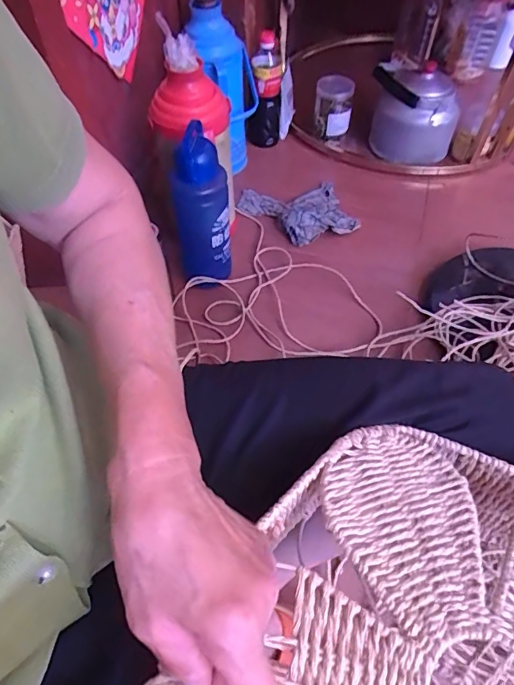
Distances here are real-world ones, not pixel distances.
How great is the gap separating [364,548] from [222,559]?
0.426 feet

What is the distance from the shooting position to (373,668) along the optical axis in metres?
0.27

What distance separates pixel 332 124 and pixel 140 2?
0.50m

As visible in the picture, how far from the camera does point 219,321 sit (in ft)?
3.06

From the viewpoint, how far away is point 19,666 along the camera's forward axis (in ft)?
0.90

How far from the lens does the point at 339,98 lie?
1.12 m

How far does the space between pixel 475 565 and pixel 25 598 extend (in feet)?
0.93

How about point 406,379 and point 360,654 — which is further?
point 406,379

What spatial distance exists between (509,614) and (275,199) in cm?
97.0

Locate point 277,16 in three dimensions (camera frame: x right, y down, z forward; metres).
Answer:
(0.048, -0.766, 1.116)

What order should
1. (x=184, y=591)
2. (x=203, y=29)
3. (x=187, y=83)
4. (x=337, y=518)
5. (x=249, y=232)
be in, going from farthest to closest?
(x=249, y=232), (x=203, y=29), (x=187, y=83), (x=337, y=518), (x=184, y=591)

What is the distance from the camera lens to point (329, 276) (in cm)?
98.9

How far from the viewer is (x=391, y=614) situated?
28.9 cm

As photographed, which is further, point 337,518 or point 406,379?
point 406,379

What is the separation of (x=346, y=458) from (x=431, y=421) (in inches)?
3.04

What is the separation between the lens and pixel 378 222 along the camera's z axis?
1.15 metres

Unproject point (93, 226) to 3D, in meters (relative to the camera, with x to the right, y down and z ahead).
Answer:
(-0.108, -0.076, 0.311)

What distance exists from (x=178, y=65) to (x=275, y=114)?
434 mm

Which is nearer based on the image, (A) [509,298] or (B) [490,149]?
(A) [509,298]

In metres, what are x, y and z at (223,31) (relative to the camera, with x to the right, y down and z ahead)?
(-0.066, -0.606, 0.924)

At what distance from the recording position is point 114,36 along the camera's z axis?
2.759 feet

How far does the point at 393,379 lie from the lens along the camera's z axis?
0.40m

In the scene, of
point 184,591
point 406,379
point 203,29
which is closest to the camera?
point 184,591
